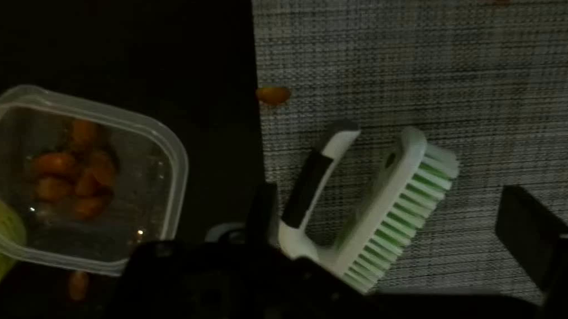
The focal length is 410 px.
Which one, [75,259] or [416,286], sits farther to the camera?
[416,286]

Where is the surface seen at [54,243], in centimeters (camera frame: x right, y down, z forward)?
(-12.1, 4.4, 22.6)

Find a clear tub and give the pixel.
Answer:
(84,115)

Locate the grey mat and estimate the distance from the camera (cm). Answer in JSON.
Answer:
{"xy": [453, 65], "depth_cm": 21.1}

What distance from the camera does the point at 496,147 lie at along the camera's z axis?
0.232 m

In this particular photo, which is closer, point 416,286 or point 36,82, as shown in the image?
point 36,82

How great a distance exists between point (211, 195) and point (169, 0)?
10.6cm

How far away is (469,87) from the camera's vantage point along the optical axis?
0.216 meters

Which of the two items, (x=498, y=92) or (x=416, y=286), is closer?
(x=498, y=92)

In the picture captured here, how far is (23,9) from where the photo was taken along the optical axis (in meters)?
0.196

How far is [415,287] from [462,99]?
0.435 feet

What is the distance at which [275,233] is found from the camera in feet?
0.480

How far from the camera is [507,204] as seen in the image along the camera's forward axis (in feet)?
0.489

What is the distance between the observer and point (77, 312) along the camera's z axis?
0.272 metres

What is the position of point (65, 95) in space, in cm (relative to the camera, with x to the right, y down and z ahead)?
(-10.9, -3.2, 21.3)

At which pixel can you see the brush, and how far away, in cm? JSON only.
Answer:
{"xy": [380, 204], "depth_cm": 20.5}

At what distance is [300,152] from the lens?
230mm

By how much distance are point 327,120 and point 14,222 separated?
0.559ft

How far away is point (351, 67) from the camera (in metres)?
0.211

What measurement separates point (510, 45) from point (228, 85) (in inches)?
5.85
